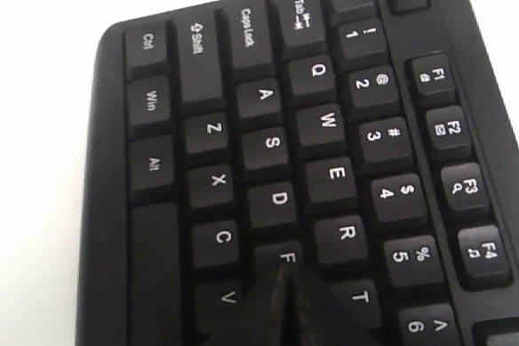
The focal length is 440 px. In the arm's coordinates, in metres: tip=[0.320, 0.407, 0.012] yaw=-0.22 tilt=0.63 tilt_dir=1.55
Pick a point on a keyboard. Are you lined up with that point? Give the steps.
Keyboard: pixel (332, 135)
Going straight down, the gripper lands at: (291, 319)
Gap right in the picture ≈ 0.012 m
Gap up in the picture ≈ 0.057 m
Picture right, in the arm's axes = (cos(yaw), sin(yaw)) = (cos(-0.22), sin(-0.22)) = (0.976, -0.218)
Picture up, in the arm's axes = (-sin(yaw), cos(yaw)) = (0.218, 0.976)
Move = gap right * picture right + gap up * picture up = 0.012 * (0.976, -0.218) + 0.057 * (0.218, 0.976) = (0.024, 0.053) m
New position = tip + move = (0.320, 0.407) + (0.024, 0.053) = (0.344, 0.460) m
Length of the move = sqrt(0.024^2 + 0.053^2) = 0.058 m
Lined up (within 0.02 m)? 0.058 >= 0.02, so no
